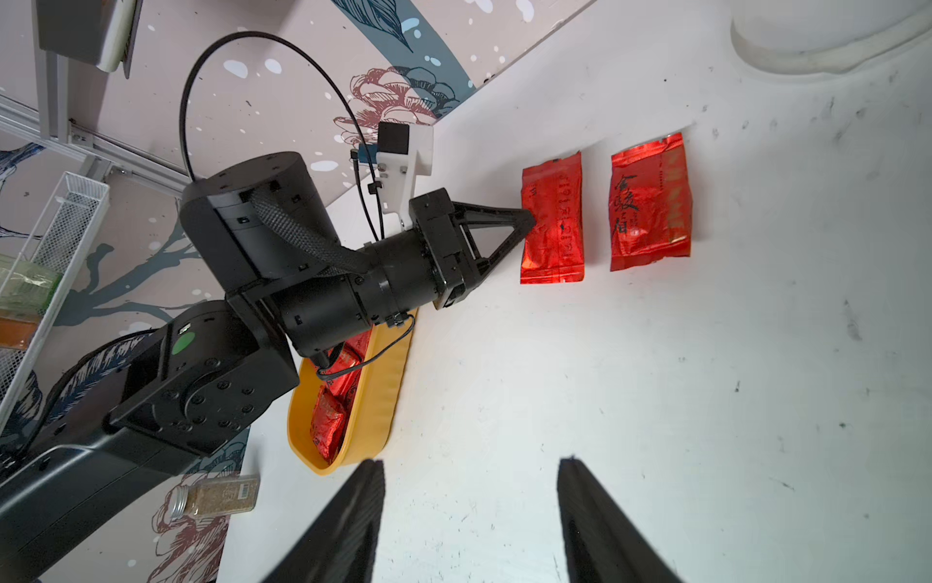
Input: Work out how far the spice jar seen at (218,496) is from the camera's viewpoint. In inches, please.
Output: 21.5 inches
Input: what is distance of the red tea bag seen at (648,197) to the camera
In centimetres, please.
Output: 25.0 centimetres
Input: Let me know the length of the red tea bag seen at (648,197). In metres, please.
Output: 0.099 metres
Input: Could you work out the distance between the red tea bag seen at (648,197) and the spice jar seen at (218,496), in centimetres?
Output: 74.1 centimetres
